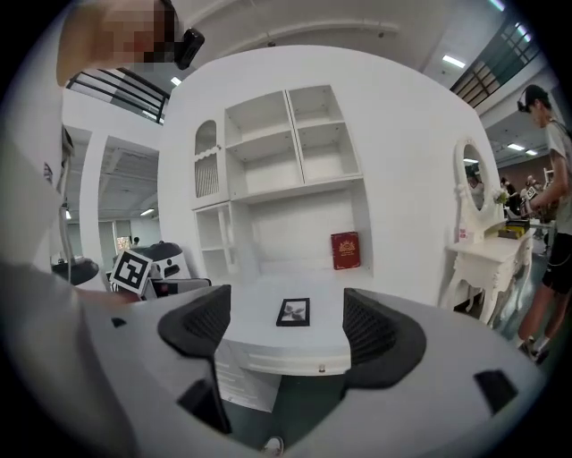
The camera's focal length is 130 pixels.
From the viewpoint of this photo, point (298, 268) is 88 centimetres away.
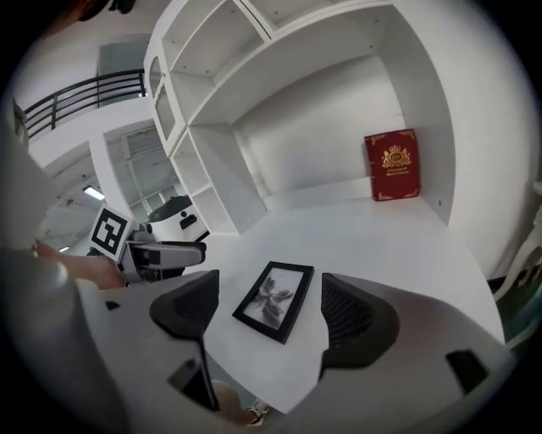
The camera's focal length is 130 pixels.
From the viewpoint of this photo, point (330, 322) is 6 centimetres away.
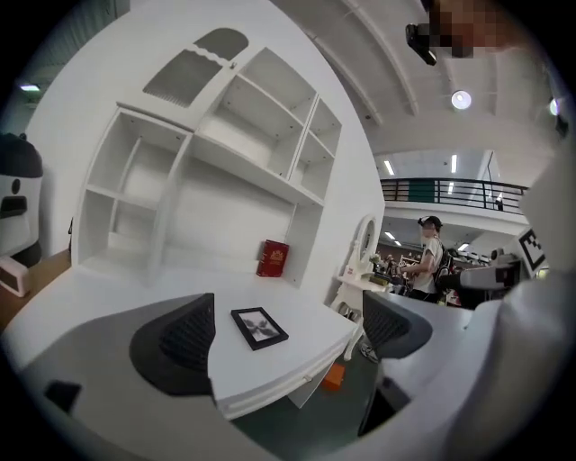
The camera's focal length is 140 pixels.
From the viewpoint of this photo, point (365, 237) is 174 centimetres away.
